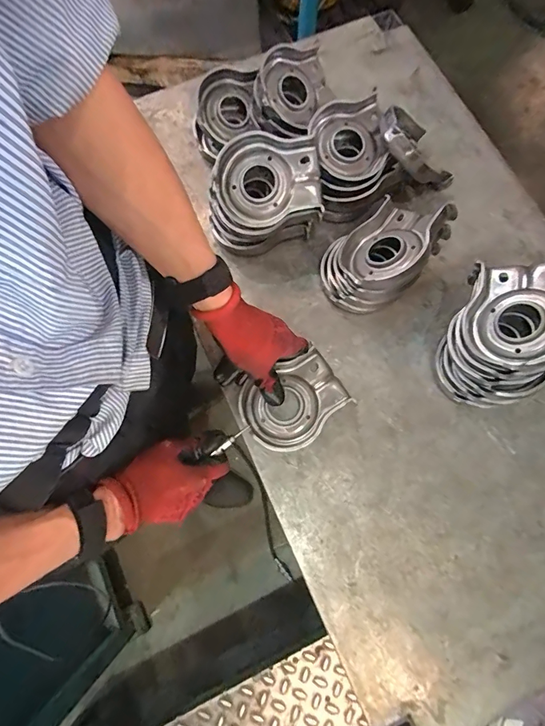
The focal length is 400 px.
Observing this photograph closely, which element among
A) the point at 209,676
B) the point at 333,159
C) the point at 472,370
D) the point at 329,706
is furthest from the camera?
the point at 209,676

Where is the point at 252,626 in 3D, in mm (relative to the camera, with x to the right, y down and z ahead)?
(-52, 690, 1036)

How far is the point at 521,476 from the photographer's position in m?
0.467

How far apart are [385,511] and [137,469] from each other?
0.279m

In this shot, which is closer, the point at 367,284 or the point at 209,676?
the point at 367,284

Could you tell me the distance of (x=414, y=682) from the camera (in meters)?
0.413

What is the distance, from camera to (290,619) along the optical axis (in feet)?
3.313

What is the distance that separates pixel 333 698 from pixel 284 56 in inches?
43.55

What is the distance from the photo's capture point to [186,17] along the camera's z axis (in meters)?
1.390

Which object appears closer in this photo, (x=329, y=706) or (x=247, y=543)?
(x=329, y=706)

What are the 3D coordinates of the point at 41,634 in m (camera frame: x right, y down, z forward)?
(-0.467, 0.551, 0.801)

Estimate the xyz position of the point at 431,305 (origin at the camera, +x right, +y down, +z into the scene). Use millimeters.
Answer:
(211, -76, 526)

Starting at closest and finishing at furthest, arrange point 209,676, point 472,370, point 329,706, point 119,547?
1. point 472,370
2. point 329,706
3. point 209,676
4. point 119,547

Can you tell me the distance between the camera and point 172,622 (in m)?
1.081

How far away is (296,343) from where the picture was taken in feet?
1.468

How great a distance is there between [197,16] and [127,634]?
6.415ft

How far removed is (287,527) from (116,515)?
18.5 centimetres

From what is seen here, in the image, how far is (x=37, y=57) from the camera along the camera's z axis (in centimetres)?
23.4

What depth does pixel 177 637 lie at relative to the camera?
107.7 centimetres

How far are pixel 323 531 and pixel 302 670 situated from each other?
54.8 cm

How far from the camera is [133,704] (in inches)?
38.86

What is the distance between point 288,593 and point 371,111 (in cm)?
110.7

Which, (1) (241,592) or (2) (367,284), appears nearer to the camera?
(2) (367,284)
